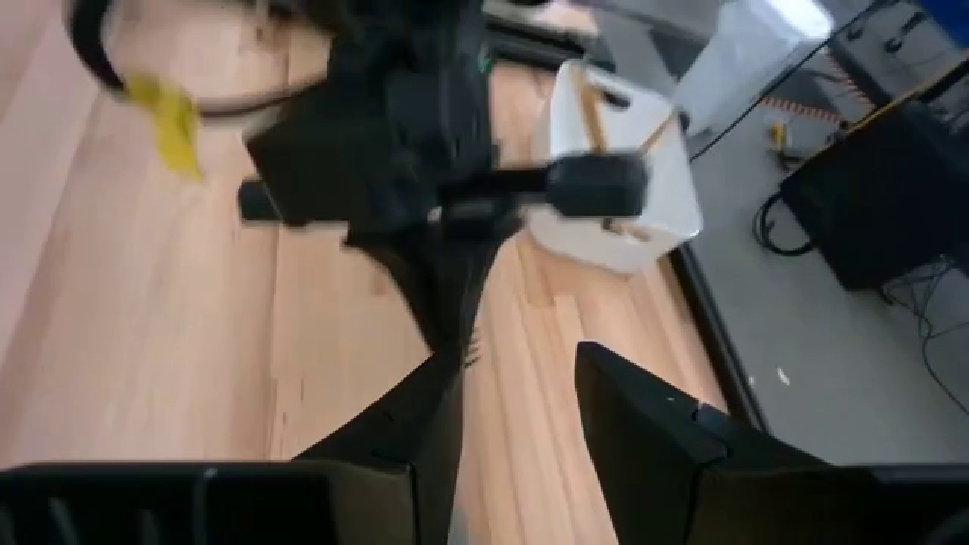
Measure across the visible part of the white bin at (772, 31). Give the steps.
Real size: about 31.2 cm
Edges: (717, 26), (766, 83)
Size in the image = sqrt((766 - 717)^2 + (83 - 26)^2) = 75 px
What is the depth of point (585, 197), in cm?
17.4
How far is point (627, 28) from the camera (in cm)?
267.2
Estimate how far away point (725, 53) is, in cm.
197.2
